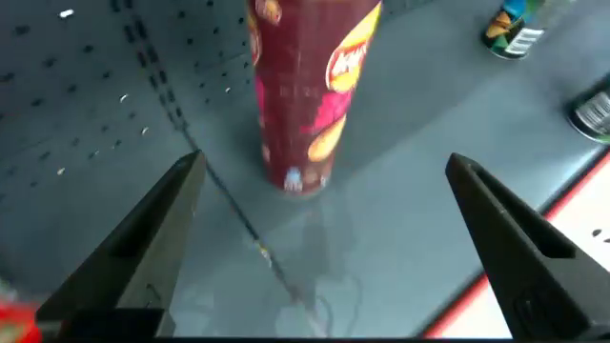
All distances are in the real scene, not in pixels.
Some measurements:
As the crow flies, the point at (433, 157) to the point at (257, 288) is 21.8 centimetres.
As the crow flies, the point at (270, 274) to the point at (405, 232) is 12.9 centimetres.
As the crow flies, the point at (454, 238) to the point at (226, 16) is 28.6 centimetres.
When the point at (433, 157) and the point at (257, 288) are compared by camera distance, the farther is the point at (433, 157).
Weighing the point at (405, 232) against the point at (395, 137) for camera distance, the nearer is the point at (405, 232).
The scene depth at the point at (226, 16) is 27.3 centimetres.
